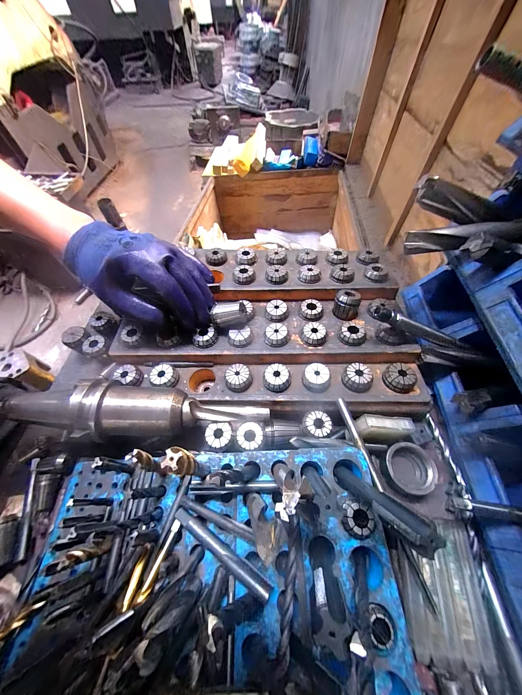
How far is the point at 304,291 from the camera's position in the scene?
0.319 meters

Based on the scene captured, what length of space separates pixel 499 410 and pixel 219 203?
1.229 m

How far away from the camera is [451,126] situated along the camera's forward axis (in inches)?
16.52

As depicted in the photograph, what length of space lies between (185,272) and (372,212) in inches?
27.38

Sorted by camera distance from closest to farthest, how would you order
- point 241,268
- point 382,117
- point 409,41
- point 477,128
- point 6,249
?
point 241,268 < point 477,128 < point 409,41 < point 382,117 < point 6,249

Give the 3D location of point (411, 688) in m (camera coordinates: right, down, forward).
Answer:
(0.095, 0.214, 0.147)

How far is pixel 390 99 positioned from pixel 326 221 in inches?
16.80

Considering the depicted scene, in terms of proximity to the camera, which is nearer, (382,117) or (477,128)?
(477,128)

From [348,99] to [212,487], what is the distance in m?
1.380

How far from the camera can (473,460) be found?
0.234 meters

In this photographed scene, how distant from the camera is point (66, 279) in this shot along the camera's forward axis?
4.663 ft

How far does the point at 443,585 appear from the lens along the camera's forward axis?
0.197 meters

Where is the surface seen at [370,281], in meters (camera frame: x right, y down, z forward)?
(0.147, -0.088, 0.316)

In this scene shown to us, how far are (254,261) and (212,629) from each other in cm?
37.8

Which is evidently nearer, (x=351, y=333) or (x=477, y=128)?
(x=351, y=333)

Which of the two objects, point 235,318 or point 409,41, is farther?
point 409,41

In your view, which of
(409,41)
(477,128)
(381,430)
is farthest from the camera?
(409,41)

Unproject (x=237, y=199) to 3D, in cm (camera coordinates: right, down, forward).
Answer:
(-10.8, -67.6, 107.3)

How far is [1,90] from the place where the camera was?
1370 mm

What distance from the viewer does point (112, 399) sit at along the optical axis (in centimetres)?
23.3

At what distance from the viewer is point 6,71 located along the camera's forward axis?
1.370 metres

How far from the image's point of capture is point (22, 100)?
1639 mm

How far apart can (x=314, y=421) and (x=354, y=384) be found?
5.9cm
